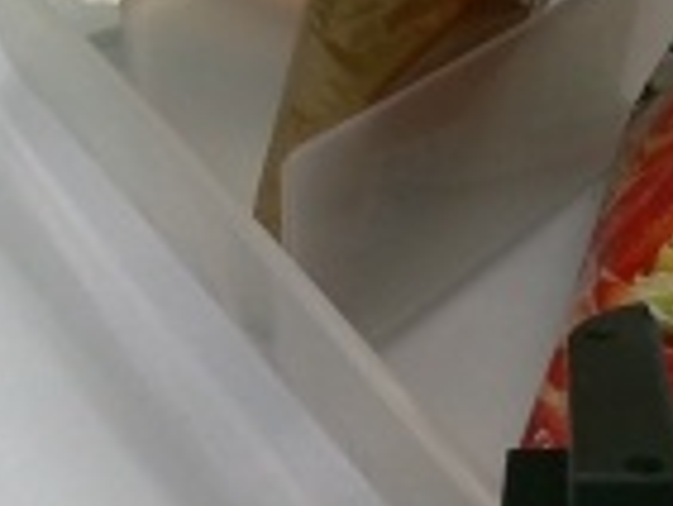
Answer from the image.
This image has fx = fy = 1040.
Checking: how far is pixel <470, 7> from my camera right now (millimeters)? Somewhere near 169 mm.
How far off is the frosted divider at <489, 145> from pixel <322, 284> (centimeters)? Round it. I'd say 4 cm.
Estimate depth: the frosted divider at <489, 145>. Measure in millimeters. About 203 mm from the camera.
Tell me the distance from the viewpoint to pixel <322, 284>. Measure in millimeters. Roughly 193 mm from the viewpoint.
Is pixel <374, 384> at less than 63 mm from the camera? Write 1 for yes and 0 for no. 0
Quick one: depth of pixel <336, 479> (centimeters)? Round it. That's 20 cm.
